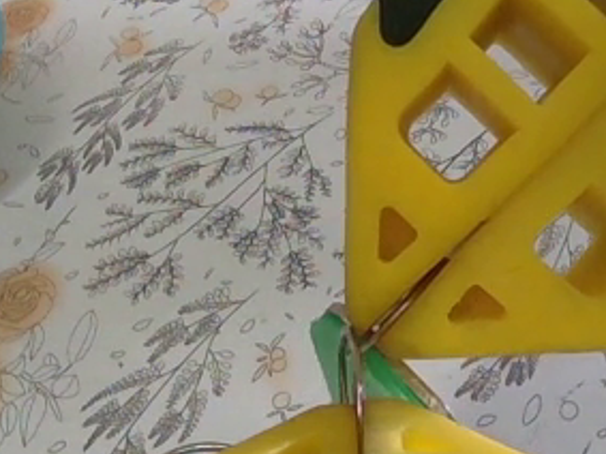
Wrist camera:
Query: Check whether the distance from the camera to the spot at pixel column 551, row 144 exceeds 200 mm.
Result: No
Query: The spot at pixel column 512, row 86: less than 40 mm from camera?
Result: No
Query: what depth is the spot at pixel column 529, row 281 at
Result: 89 mm
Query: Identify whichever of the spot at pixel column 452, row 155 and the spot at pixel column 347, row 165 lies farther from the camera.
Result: The spot at pixel column 452, row 155
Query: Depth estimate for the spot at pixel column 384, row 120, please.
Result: 90 mm
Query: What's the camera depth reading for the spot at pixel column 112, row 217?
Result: 329 mm
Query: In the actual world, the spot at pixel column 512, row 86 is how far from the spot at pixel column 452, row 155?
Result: 250 mm
